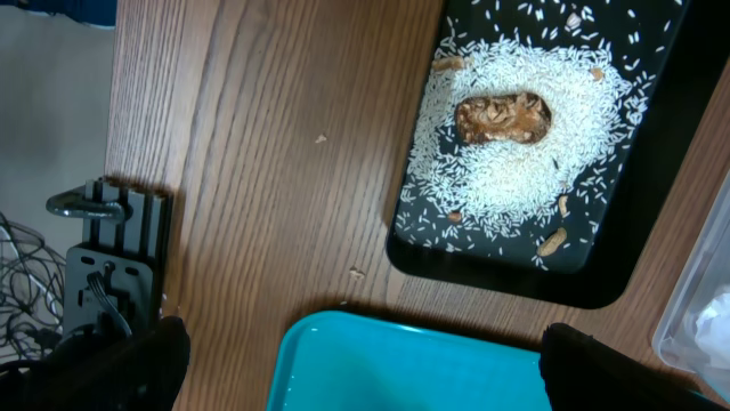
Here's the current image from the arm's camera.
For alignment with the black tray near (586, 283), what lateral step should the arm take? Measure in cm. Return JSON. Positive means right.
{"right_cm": 18.4}
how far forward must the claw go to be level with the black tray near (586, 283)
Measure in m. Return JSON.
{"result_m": 0.177}
